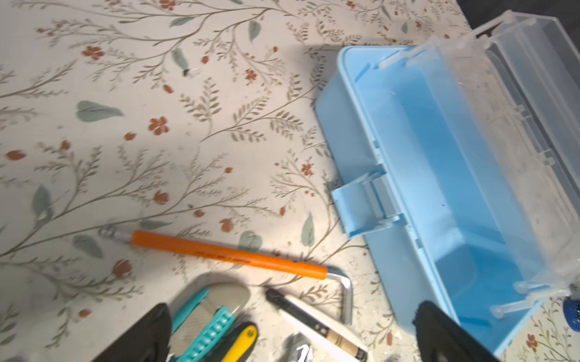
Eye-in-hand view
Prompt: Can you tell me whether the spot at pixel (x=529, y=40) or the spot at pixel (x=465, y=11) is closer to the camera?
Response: The spot at pixel (x=529, y=40).

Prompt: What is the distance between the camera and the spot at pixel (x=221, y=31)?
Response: 27.1 centimetres.

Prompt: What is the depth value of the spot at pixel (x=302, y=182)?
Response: 25.3 centimetres.

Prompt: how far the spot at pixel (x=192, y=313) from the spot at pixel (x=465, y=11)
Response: 75.9 centimetres.

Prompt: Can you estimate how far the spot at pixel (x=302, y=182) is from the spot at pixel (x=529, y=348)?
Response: 33.9 centimetres.

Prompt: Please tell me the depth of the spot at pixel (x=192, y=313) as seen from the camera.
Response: 17.7 centimetres.

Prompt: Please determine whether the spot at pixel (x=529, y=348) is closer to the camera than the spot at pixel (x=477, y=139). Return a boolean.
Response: False

